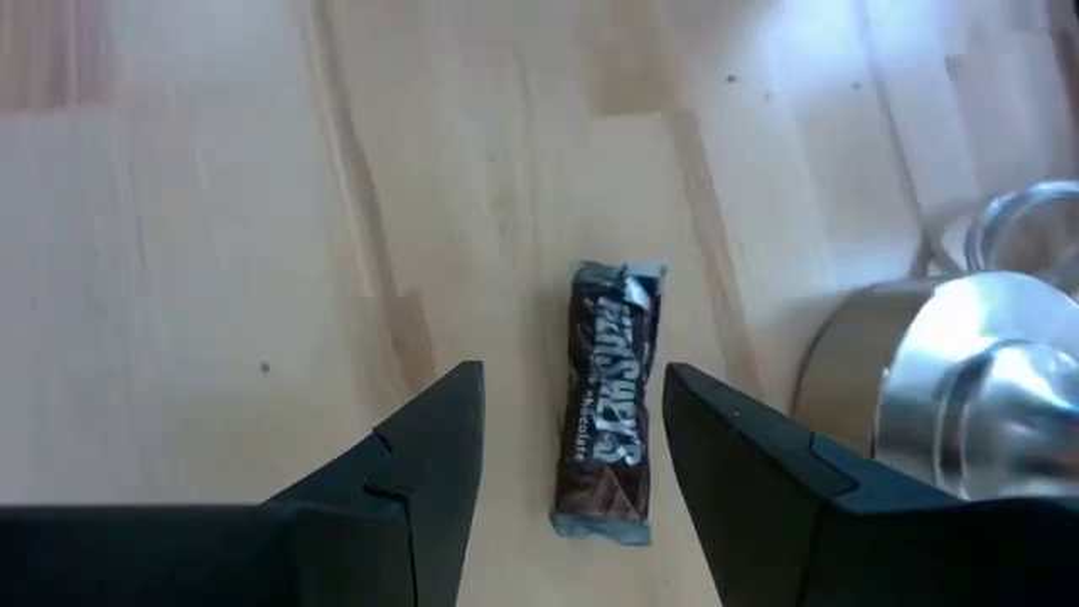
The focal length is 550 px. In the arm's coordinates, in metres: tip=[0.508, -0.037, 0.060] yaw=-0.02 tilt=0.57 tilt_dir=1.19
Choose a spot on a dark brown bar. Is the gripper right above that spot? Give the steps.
Dark brown bar: at (612, 400)
Going straight down, the gripper lands at: (526, 393)
Offset right in the picture ~ 0.023 m
Offset up in the picture ~ -0.002 m
Picture right, in the arm's axes = (cos(yaw), sin(yaw)) = (cos(-0.02), sin(-0.02)) = (1.000, -0.020)
Picture up, in the arm's axes = (-sin(yaw), cos(yaw)) = (0.020, 1.000)
Move = offset right * picture right + offset up * picture up = 0.023 * (1.000, -0.020) + (-0.002) * (0.020, 1.000) = (0.023, -0.002) m
New position = tip + move = (0.508, -0.037) + (0.023, -0.002) = (0.531, -0.039) m
Length of the move = sqrt(0.023**2 + (-0.002)**2) = 0.023 m
Lined up (within 0.02 m)? 0.023 >= 0.02, so no
